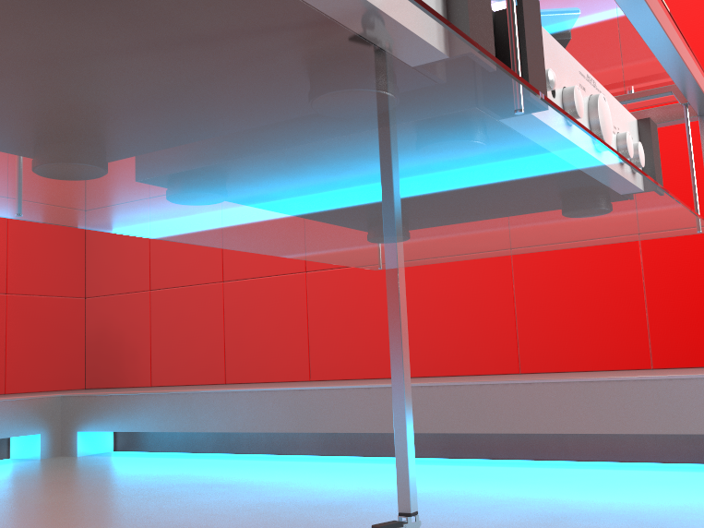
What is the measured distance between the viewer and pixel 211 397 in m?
3.00

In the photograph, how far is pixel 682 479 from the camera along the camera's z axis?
205cm

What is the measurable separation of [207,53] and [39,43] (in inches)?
3.0

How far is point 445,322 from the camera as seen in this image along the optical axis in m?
3.41

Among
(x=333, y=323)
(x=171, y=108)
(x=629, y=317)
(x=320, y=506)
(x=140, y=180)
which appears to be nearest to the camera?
(x=171, y=108)

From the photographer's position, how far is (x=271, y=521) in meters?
1.76

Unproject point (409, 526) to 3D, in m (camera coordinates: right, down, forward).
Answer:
(0.09, 0.43, 1.35)

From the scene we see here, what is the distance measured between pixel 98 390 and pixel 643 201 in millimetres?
3478

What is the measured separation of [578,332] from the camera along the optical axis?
311 cm

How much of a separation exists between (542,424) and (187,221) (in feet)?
5.73

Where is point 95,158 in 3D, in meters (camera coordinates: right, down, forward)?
(-0.18, -0.07, 0.57)

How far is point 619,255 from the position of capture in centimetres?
305

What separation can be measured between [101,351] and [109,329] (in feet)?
0.43

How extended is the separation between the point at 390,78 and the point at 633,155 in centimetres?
48

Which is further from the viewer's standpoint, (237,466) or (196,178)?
(237,466)

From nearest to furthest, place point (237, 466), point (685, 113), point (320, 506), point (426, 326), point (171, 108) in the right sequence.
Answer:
point (171, 108) < point (685, 113) < point (320, 506) < point (237, 466) < point (426, 326)

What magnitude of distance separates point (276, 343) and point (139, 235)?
2975 mm

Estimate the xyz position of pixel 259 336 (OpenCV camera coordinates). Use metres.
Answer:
(-0.44, 0.34, 3.91)

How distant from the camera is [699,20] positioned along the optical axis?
2963mm

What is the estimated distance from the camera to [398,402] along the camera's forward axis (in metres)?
1.38

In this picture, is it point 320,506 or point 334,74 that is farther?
point 320,506

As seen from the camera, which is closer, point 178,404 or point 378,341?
point 178,404

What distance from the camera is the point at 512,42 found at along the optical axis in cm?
51
